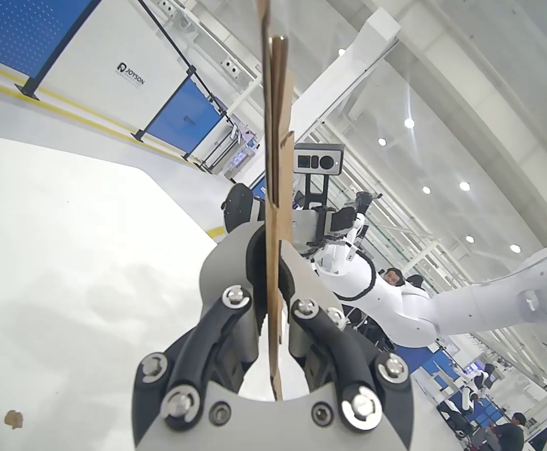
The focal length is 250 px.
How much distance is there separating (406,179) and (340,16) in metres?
3.39

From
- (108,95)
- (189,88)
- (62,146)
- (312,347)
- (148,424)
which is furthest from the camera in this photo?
(189,88)

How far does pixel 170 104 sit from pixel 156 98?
250 mm

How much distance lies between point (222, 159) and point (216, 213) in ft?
7.35

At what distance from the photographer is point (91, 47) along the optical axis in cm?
196.2

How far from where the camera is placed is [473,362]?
4.68 metres

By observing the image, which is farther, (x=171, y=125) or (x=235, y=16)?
(x=235, y=16)

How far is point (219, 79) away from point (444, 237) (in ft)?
19.88

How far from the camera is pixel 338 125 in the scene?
5.69m

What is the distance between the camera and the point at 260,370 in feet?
1.31

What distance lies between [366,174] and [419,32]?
9.354ft

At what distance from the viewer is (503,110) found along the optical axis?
3339 mm

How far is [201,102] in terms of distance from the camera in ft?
11.81

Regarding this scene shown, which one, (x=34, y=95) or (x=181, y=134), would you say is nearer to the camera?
(x=34, y=95)

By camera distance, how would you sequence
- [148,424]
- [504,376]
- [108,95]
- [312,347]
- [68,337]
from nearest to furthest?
1. [148,424]
2. [312,347]
3. [68,337]
4. [108,95]
5. [504,376]

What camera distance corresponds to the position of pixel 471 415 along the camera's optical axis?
4.00 meters

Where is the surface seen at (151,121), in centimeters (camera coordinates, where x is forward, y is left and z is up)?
(313.5, 155.5, 132.4)

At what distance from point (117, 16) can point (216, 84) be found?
349.1cm

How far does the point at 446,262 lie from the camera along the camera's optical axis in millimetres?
5565

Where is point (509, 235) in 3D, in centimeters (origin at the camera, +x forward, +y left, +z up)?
(460.5, -467.1, -19.6)

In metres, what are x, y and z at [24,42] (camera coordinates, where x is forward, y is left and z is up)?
(1.530, 1.672, 1.237)

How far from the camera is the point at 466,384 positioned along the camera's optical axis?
4307 mm

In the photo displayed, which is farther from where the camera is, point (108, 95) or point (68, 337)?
point (108, 95)
